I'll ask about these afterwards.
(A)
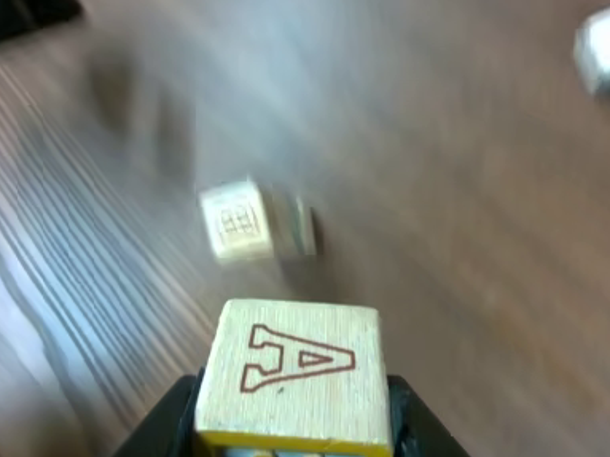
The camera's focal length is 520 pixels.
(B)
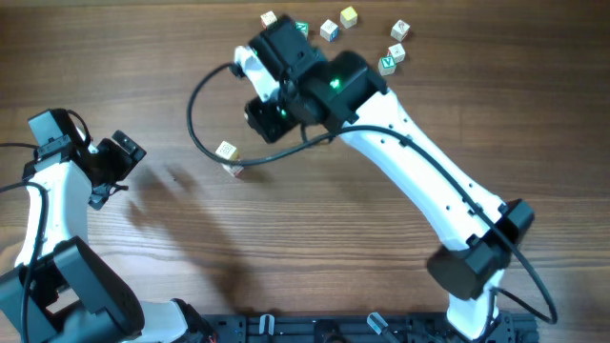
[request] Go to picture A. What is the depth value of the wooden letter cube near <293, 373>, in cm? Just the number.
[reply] 8.4
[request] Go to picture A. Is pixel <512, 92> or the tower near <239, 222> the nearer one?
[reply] tower near <239, 222>
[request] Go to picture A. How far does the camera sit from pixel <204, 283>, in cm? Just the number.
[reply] 36.7
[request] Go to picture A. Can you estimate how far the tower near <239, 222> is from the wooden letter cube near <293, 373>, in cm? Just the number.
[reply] 19.0
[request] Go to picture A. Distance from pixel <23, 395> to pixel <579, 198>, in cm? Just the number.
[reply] 41.7
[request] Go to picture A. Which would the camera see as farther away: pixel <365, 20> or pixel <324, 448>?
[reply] pixel <365, 20>
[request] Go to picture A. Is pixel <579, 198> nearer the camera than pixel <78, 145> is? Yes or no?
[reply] Yes
